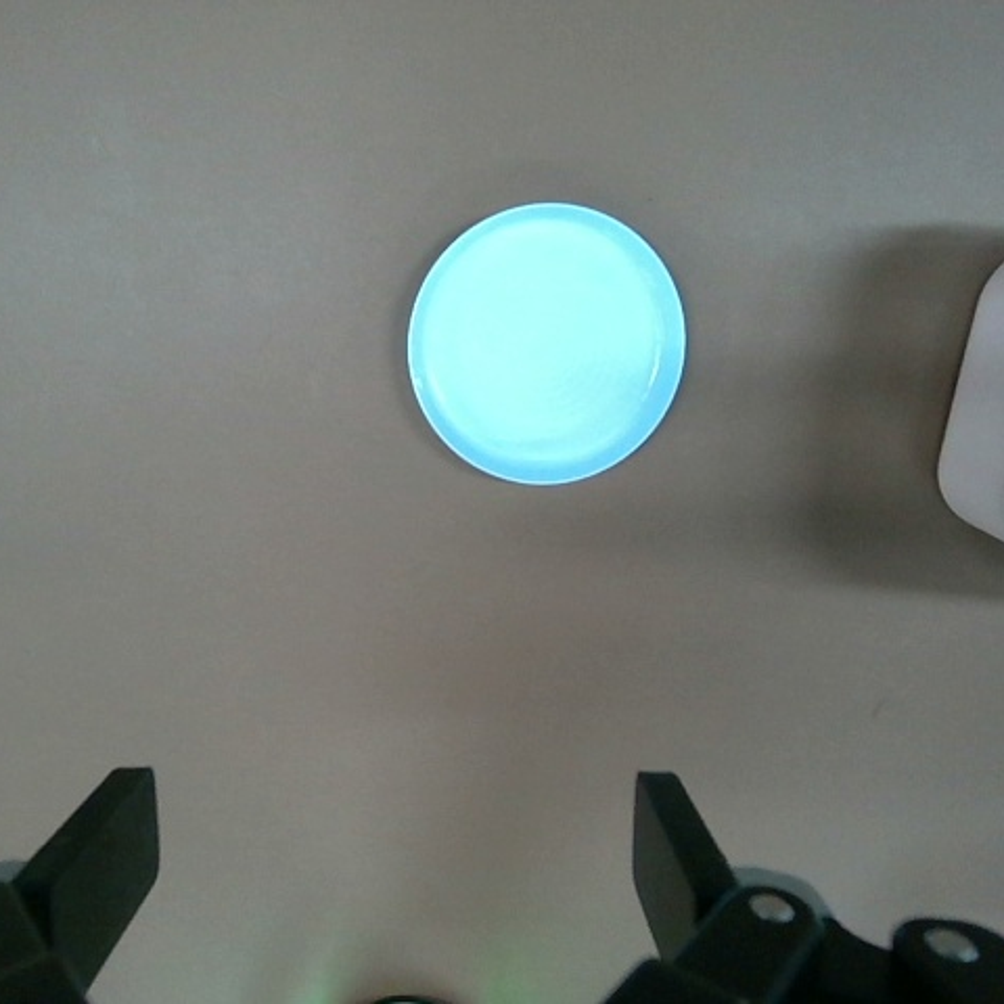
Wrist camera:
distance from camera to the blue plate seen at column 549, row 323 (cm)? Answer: 55.5 cm
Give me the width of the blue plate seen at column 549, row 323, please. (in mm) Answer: 186 mm
